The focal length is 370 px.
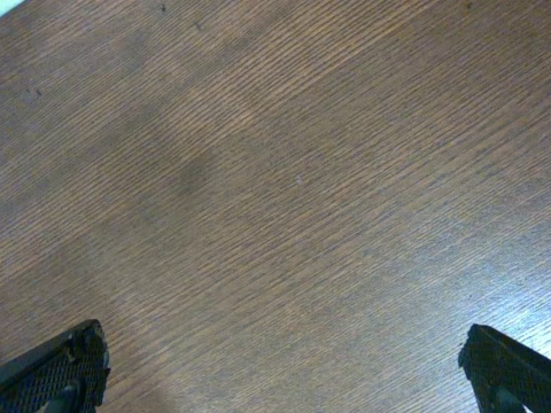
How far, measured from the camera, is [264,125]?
22.6cm

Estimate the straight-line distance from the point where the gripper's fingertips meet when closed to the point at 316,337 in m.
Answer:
0.134

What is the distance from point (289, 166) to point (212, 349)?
11.9 cm

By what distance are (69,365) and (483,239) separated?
0.693 feet

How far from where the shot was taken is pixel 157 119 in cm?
23.2

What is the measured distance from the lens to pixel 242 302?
0.224m

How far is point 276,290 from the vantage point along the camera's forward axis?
22.2 centimetres

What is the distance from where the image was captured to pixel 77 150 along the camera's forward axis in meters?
0.237

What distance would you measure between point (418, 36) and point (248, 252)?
164 millimetres

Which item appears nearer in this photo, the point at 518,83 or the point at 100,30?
the point at 518,83

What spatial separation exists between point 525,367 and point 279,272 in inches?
6.26

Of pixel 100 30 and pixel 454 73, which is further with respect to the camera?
pixel 100 30

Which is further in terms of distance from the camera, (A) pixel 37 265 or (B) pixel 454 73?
(A) pixel 37 265

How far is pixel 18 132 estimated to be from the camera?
24.1 cm

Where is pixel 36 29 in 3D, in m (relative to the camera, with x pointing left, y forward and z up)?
(0.154, 0.242, 0.115)

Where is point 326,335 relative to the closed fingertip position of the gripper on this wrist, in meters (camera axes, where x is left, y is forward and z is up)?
(-0.028, 0.124, -0.042)

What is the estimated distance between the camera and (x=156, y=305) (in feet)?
0.752

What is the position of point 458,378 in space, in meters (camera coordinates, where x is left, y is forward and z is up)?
(-0.106, 0.211, -0.099)

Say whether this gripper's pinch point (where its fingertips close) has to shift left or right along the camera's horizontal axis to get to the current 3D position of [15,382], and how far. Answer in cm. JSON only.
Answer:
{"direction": "left", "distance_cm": 4.7}

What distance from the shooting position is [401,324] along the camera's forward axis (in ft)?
0.706

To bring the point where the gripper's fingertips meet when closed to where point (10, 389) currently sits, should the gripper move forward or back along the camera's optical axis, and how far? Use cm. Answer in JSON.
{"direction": "back", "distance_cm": 3.1}

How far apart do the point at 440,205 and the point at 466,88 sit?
0.232ft

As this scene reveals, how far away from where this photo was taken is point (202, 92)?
0.754ft

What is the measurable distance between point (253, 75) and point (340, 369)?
0.184 m

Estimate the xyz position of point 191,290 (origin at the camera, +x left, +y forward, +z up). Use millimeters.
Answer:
(51, 227, -51)
